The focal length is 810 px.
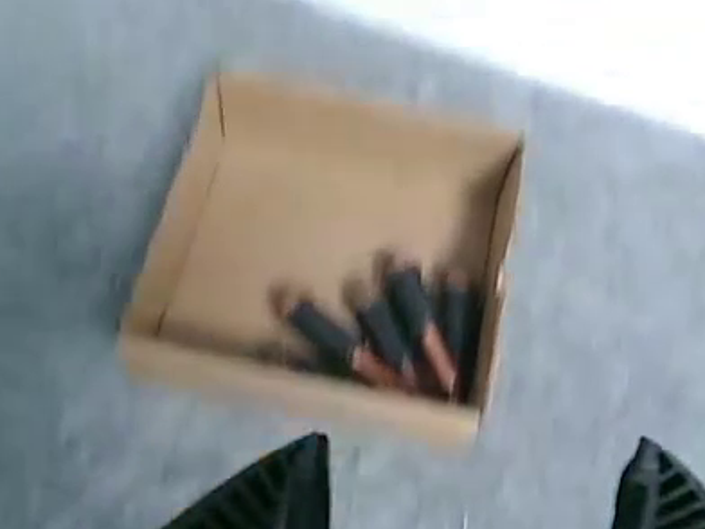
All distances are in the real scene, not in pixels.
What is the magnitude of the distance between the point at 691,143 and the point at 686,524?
15.63 inches

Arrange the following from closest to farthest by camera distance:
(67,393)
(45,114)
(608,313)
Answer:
(67,393)
(608,313)
(45,114)

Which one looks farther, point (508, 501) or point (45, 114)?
point (45, 114)

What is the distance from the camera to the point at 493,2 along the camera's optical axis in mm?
435

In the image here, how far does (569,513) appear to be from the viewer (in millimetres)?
354

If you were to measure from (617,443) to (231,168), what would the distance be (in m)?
0.236

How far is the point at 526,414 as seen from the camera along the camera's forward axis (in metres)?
0.375

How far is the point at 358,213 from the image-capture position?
420 millimetres

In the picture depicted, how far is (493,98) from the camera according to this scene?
1.514 ft

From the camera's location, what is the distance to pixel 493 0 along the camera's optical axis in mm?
434

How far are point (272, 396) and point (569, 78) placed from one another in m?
0.254

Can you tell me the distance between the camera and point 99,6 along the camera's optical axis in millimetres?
477

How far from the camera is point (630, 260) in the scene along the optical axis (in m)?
0.416

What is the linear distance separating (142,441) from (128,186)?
5.29 inches

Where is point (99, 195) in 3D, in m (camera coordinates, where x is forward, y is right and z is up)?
(0.419, -0.127, 0.034)

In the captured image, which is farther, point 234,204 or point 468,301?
point 234,204

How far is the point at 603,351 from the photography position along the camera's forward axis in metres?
0.391

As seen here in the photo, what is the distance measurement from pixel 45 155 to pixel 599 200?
0.290 m

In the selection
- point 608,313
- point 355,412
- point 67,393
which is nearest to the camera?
point 355,412

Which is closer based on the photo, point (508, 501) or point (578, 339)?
point (508, 501)

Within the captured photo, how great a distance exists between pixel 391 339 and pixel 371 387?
24mm

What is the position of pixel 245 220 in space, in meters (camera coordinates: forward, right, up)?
(0.414, -0.054, 0.022)

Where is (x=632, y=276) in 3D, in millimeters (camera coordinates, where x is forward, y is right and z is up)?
(412, 144, -6)
